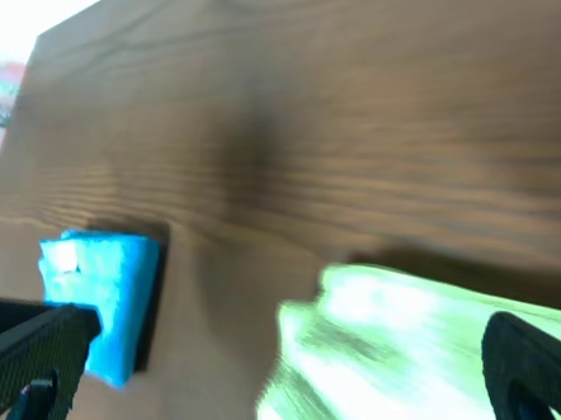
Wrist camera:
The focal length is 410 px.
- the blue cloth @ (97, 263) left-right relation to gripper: Left.
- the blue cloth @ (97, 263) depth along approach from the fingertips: 23.0 centimeters.
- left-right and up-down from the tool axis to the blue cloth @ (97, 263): 16.4 centimeters to the left and 13.8 centimeters down.
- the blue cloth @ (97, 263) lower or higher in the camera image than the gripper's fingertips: Higher.
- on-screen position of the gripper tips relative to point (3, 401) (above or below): Above.
